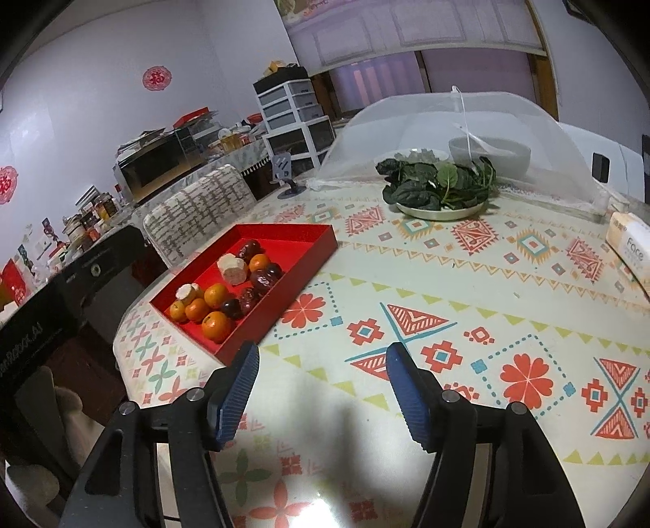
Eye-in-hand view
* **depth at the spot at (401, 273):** 0.29 metres
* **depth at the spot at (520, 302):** 0.20 metres
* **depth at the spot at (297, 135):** 1.40 metres
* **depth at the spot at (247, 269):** 0.37 metres
